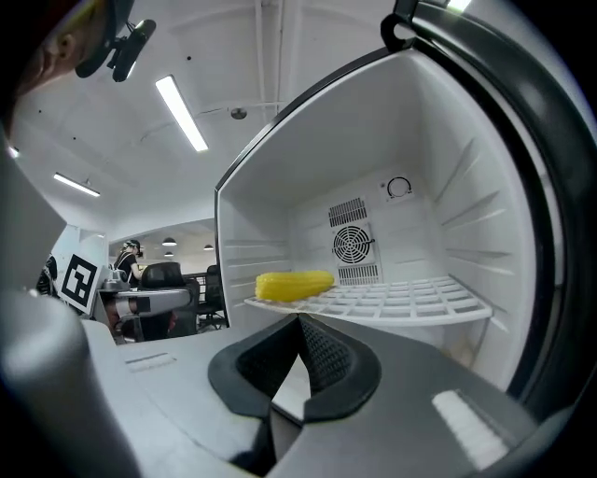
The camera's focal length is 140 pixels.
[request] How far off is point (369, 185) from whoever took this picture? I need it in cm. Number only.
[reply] 27.5
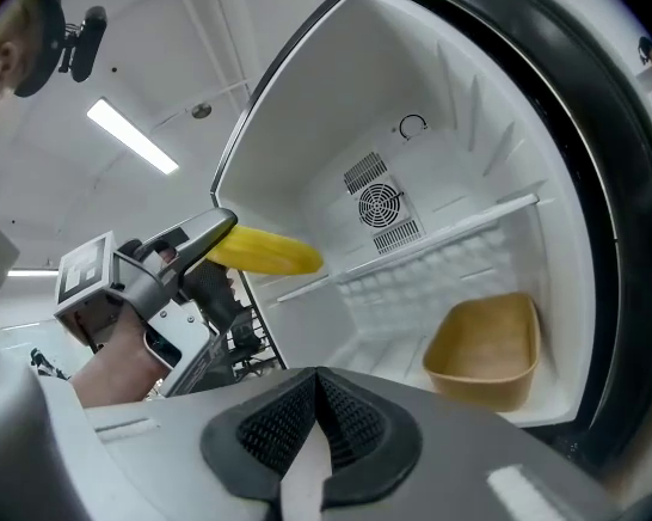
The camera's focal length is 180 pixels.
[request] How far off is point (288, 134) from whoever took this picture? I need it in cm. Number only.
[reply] 25.4
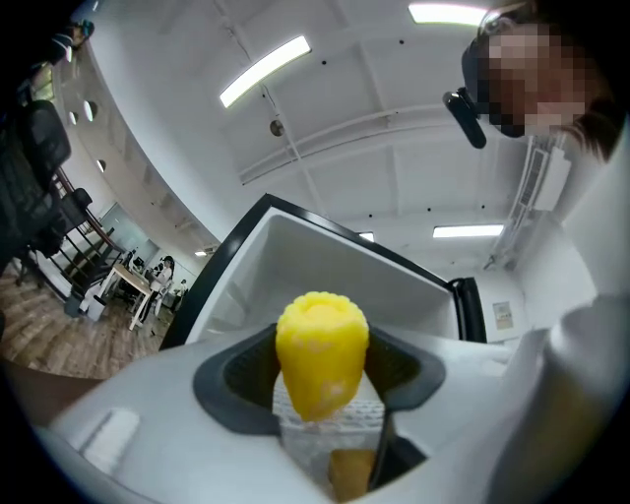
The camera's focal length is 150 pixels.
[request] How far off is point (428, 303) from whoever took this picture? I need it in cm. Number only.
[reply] 26.7
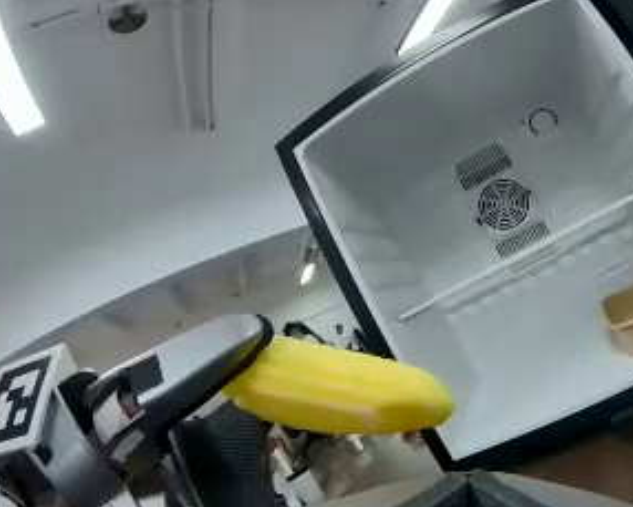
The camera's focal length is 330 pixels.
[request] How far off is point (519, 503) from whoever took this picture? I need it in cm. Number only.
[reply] 6.0
